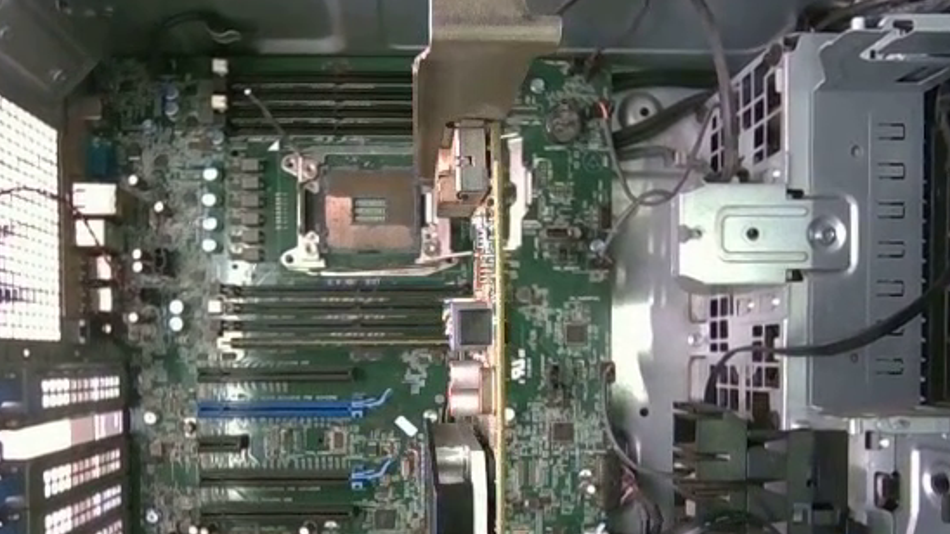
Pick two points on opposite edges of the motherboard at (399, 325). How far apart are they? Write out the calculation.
True size ≈ 28.5 cm
Opposite edges: (126, 335), (609, 319)
Apparent size = √((609 - 126)² + (335 - 319)²) = 483 px
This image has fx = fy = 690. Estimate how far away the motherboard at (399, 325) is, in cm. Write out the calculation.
Distance = focal length · true size / apparent size = 690 · 28.5 / 483 = 40.7 cm
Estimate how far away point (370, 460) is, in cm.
40.4
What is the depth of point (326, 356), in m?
0.402
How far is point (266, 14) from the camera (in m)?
0.359
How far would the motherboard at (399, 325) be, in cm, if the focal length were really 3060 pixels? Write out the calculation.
Distance = focal length · true size / apparent size = 3060 · 28.5 / 483 = 180.6 cm
